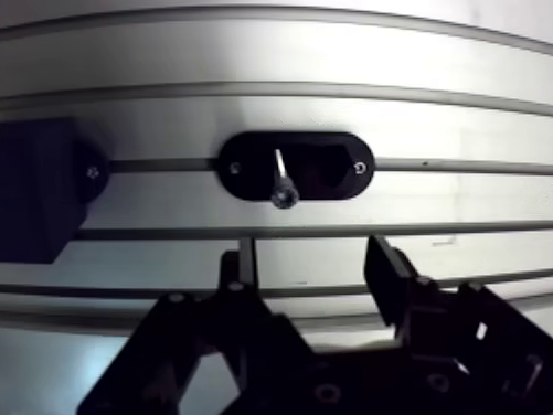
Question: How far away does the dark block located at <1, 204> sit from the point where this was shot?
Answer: Approx. 20.0cm

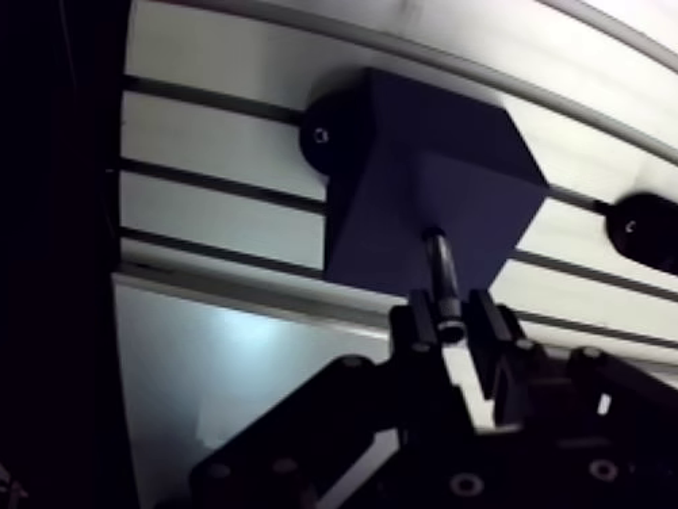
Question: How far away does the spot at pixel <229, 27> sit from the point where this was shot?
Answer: Approx. 21.9cm

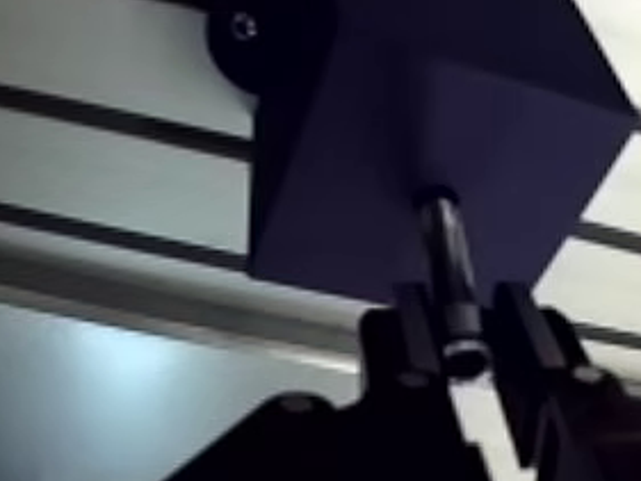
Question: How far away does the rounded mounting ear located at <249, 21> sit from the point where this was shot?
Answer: Approx. 23.7cm

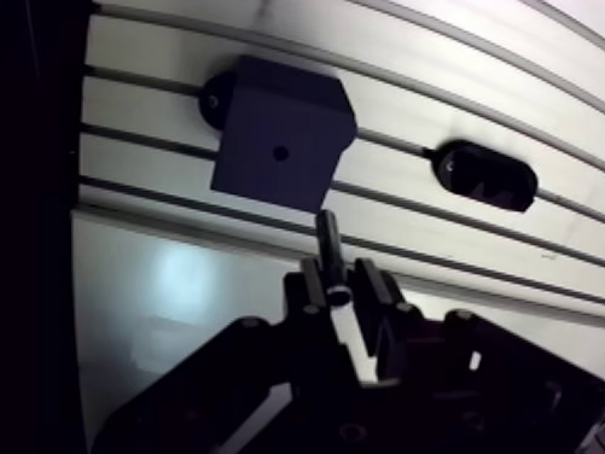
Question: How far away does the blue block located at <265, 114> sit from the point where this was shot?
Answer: Approx. 26.9cm

